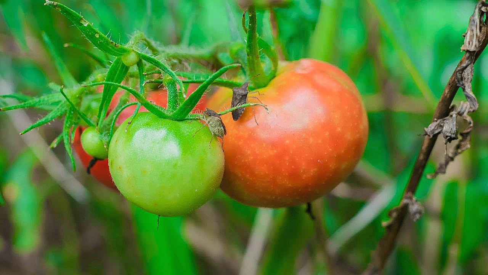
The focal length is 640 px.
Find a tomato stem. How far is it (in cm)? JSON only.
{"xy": [254, 52], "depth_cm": 25.3}
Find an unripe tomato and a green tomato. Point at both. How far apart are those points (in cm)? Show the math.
Unripe tomato: pixel (294, 137), depth ≈ 25.2 cm
Green tomato: pixel (166, 164), depth ≈ 22.1 cm
Difference across the image ≈ 4.8 cm
Depth difference = 25.2 − 22.1 = 3.1 cm
Straight-line distance = √(difference across the image² + depth difference²) = √(4.8² + 3.1²) = 5.7 cm
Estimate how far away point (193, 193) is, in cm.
22.6
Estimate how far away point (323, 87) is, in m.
0.265
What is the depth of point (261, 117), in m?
0.254
